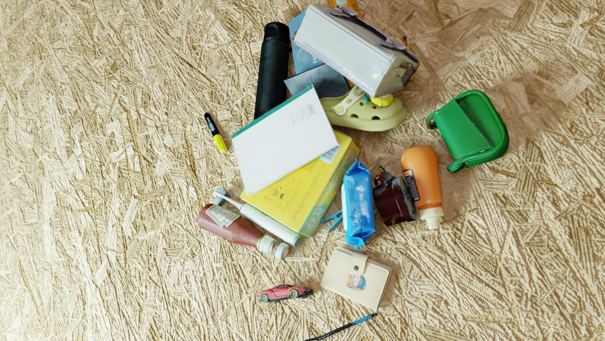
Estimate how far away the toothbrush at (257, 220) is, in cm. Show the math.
Edge pixels: (214, 191), (300, 242)
Actual size across the view ≈ 20.6 cm
Size in the image = √((300 - 214)² + (242 - 191)²) = 100 px
Focal length ≈ 430 px
Depth = focal length · actual size / size in the image = 430 · 20.6 / 100 = 88.6 cm
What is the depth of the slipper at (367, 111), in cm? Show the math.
Edge pixels: (320, 99), (406, 116)
Actual size across the view ≈ 17.0 cm
Size in the image = √((406 - 320)² + (116 - 99)²) = 88 px
Depth = focal length · actual size / size in the image = 430 · 17.0 / 88 = 83.1 cm
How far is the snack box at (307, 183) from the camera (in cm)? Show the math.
Edge pixels: (335, 130), (279, 222)
Actual size across the view ≈ 21.6 cm
Size in the image = √((335 - 279)² + (222 - 130)²) = 108 px
Depth = focal length · actual size / size in the image = 430 · 21.6 / 108 = 86.0 cm
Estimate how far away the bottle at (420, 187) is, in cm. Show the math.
Edge pixels: (419, 145), (429, 229)
Actual size across the view ≈ 15.0 cm
Size in the image = √((429 - 419)² + (229 - 145)²) = 85 px
Depth = focal length · actual size / size in the image = 430 · 15.0 / 85 = 75.9 cm
